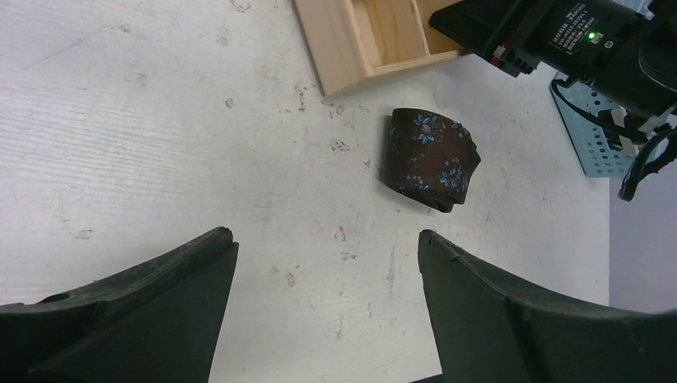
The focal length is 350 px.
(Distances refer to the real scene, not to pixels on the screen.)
Measured point to point, pixel (302, 152) and pixel (301, 284) are 11.0 centimeters apart.
distance from pixel (63, 41) to pixel (69, 277) is roughly 13.9 centimeters
The distance between the camera and pixel (302, 152) comes out to 29.0 centimeters.
The depth of pixel (370, 357) is 32.3 centimeters.
The actual distance between pixel (446, 290) and pixel (370, 357) is close to 24.5 centimeters.
Measured from the camera, pixel (446, 290) is 11.0 centimeters away.
From the camera's viewpoint, the closer of pixel (69, 277) and pixel (301, 284) is pixel (69, 277).
The estimated depth of pixel (15, 156) from the camera is 18.9 centimeters.
